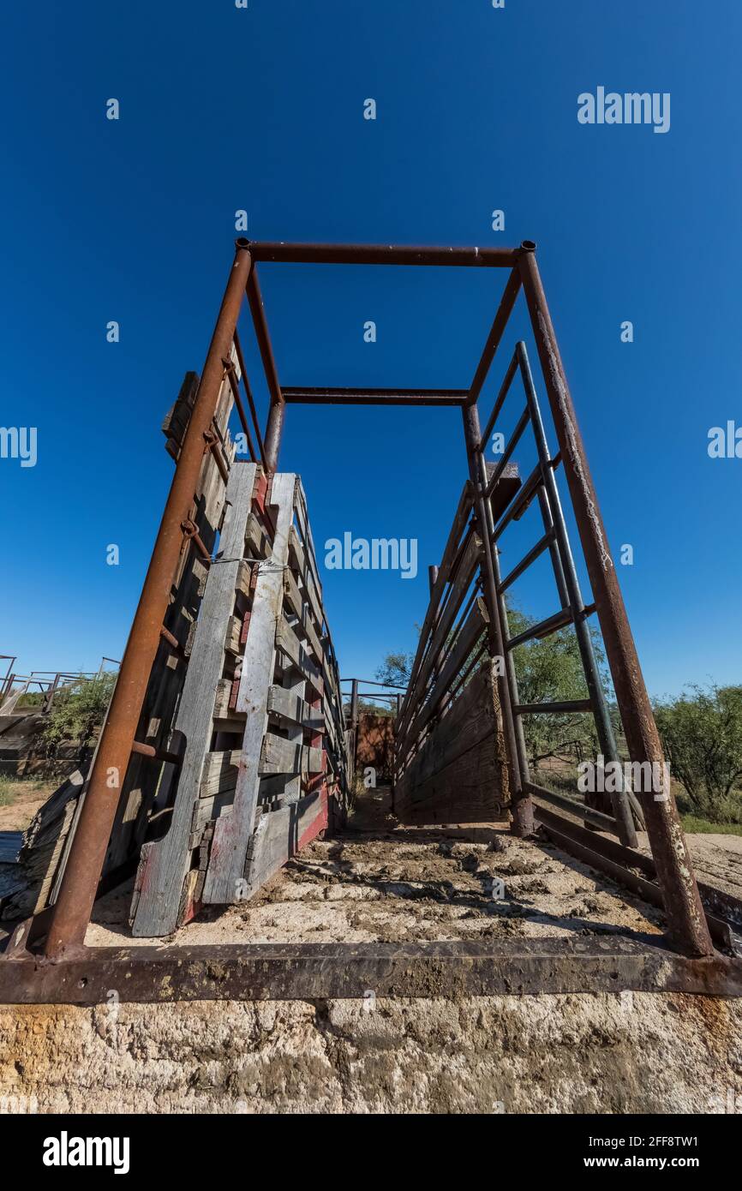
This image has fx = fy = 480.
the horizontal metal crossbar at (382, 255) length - 1.27 m
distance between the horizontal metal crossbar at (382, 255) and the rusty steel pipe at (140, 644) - 2.09 m
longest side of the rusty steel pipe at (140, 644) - 2.05 m
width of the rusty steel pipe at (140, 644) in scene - 0.08 m
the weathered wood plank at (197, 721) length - 1.48 m
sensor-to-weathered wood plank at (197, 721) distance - 1.49 m
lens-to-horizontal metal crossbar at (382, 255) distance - 2.28 m
